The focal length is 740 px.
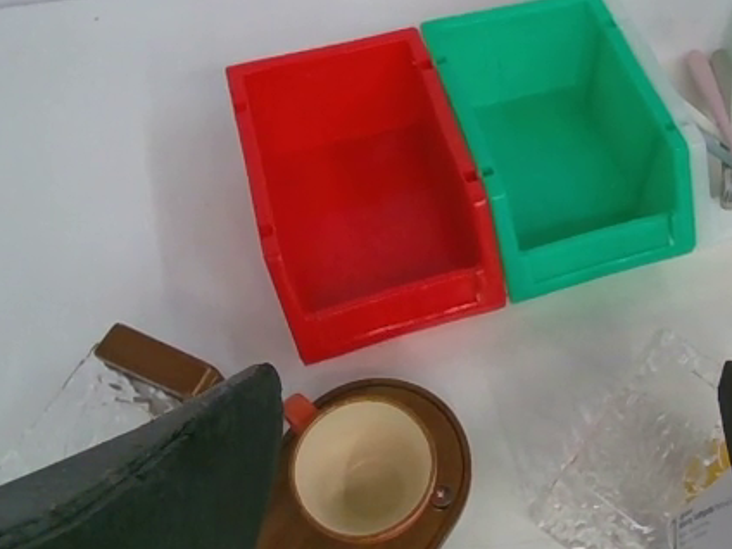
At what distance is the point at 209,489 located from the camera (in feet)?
0.387

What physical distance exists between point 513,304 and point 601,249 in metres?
0.067

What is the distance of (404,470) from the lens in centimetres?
33.2

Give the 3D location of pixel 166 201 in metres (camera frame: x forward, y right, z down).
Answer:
(0.525, -0.127, -0.048)

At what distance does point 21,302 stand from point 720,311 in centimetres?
43.1

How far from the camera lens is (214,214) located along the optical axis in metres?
0.514

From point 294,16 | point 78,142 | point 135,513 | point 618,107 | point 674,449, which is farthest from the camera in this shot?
point 294,16

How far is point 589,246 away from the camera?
412mm

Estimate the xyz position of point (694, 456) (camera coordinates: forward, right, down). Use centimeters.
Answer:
(38.8, 18.4, 10.3)

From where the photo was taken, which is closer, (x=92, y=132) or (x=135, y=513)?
(x=135, y=513)

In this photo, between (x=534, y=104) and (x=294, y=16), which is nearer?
(x=534, y=104)

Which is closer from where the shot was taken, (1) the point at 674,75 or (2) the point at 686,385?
(2) the point at 686,385

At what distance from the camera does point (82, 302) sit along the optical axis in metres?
0.493

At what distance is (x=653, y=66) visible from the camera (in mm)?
434

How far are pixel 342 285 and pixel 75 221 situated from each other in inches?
7.33

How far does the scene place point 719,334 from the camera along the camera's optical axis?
423mm

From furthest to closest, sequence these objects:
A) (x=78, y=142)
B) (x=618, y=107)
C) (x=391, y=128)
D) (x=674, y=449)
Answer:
(x=78, y=142) > (x=391, y=128) > (x=618, y=107) > (x=674, y=449)

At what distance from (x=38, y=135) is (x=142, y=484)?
0.522 meters

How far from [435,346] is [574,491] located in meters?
0.117

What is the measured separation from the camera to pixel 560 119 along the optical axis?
507mm

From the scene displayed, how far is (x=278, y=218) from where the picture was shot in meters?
0.496

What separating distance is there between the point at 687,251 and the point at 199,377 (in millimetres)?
279

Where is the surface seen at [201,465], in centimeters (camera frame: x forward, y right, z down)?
(11.4, -2.3, 2.8)
